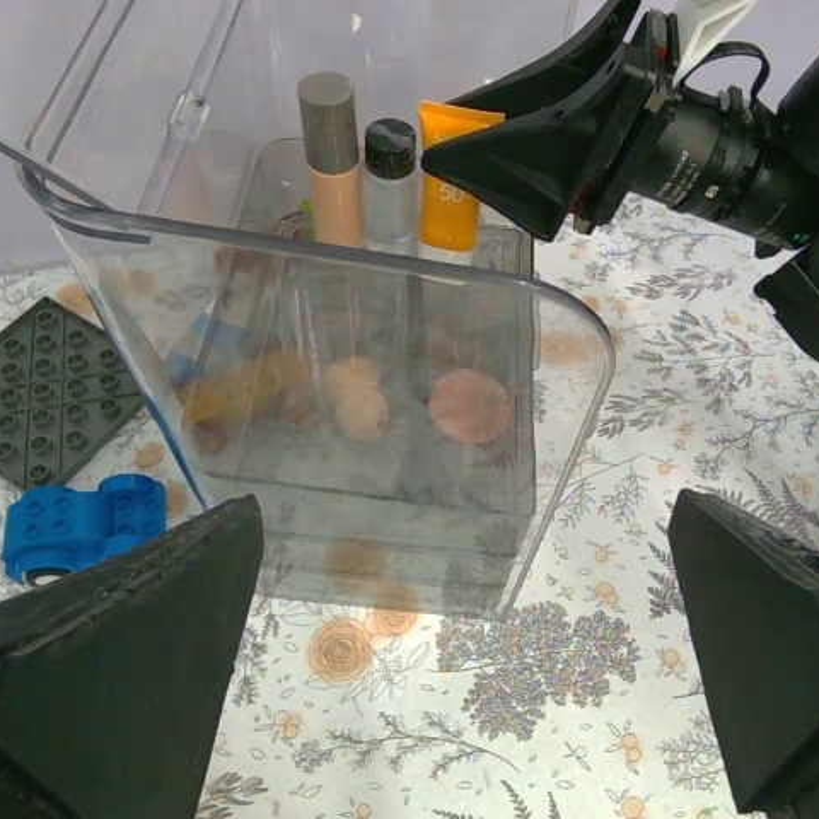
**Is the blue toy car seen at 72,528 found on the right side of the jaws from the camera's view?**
no

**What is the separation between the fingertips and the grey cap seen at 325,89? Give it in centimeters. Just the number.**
32.2

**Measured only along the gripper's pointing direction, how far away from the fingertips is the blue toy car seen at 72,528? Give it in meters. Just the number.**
0.154

